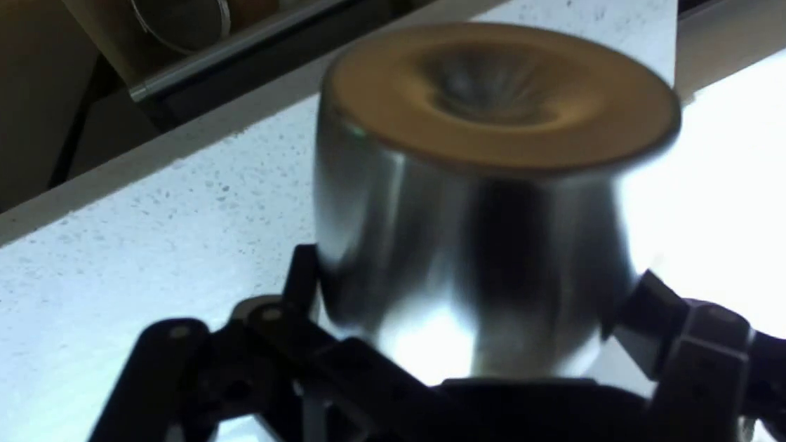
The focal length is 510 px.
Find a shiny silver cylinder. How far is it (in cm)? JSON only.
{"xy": [493, 124], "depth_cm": 11.2}
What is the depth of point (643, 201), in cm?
10.4
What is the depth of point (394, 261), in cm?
11.2
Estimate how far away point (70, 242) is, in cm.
26.0
